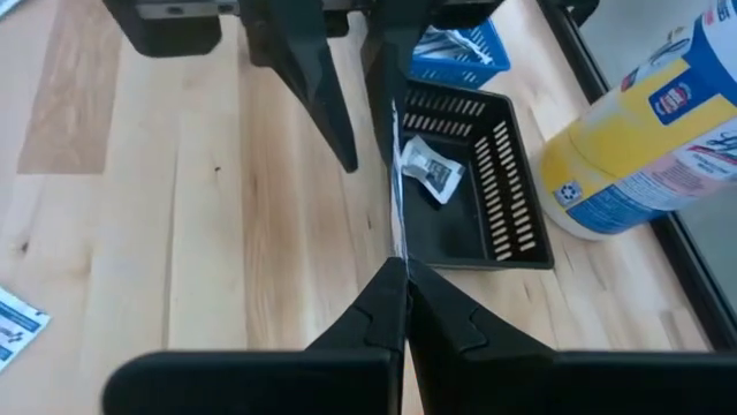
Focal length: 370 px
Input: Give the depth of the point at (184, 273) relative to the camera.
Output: 23.5 centimetres
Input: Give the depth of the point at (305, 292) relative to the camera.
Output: 25.2 centimetres
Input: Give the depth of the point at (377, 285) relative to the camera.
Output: 8.6 centimetres
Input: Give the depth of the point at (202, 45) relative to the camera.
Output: 16.8 centimetres
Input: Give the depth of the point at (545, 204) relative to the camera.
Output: 34.1 centimetres
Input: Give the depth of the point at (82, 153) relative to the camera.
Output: 24.8 centimetres
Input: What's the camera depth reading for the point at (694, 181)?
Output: 25.3 centimetres
